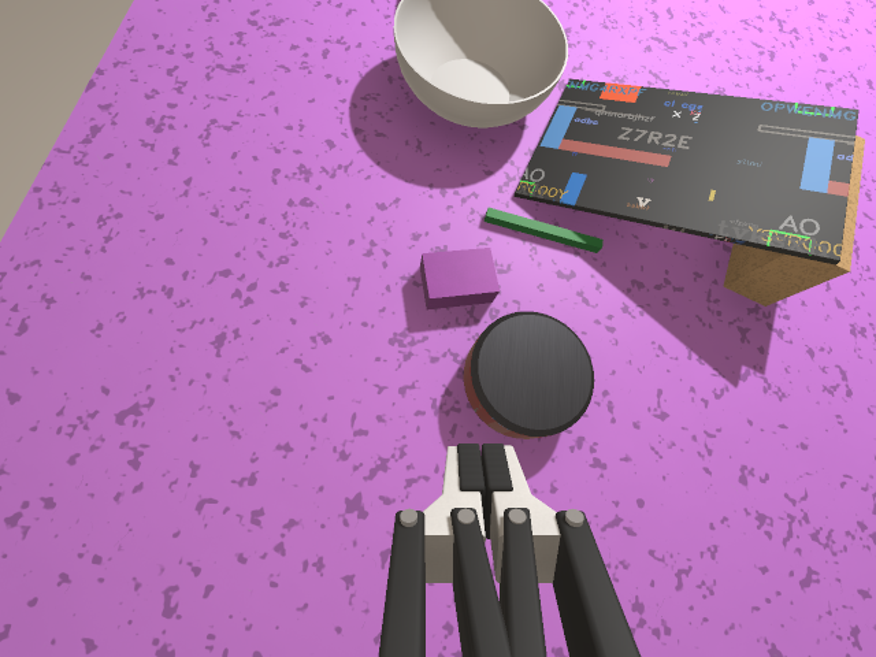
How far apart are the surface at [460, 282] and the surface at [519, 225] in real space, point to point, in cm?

About 8.1 cm.

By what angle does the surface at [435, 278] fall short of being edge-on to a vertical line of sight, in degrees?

About 90 deg.

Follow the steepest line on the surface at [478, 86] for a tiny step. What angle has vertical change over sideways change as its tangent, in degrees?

About 0 deg.

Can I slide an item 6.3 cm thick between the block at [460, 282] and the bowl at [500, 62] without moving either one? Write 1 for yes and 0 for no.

1

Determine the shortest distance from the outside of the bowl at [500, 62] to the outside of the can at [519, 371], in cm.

About 15.9 cm.

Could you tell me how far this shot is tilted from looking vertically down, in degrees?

About 19 deg.

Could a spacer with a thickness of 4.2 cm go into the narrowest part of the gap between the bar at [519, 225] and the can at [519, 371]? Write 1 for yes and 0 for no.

1

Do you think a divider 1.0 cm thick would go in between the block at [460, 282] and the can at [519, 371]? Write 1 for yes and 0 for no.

1

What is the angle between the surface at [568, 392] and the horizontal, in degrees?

About 0 deg.

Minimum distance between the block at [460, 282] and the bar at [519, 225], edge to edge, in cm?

About 3.6 cm.

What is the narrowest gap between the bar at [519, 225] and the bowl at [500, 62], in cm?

About 6.7 cm.

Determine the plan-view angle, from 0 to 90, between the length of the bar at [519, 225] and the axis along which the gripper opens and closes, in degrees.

About 14 deg.

